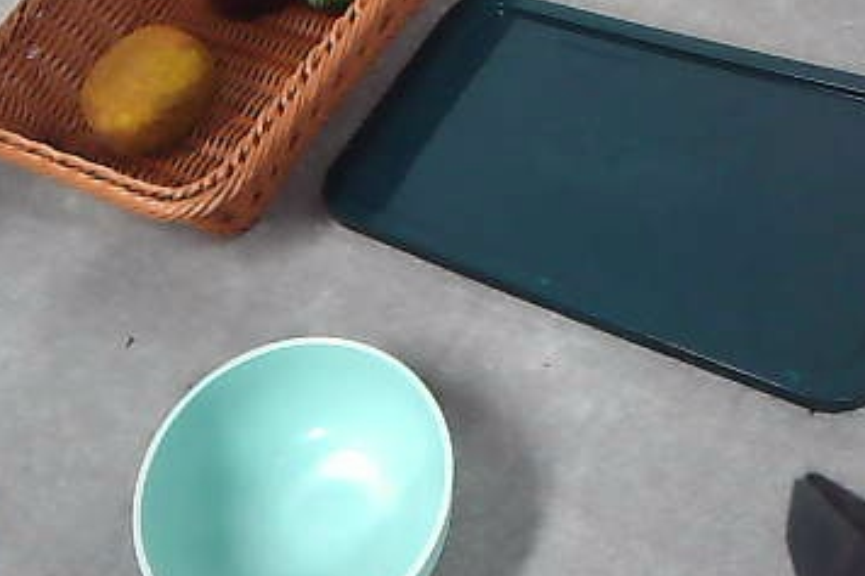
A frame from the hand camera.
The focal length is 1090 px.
The gap from the gripper tips to the dark rectangular tray located at (x=747, y=215) is around fifteen inches.
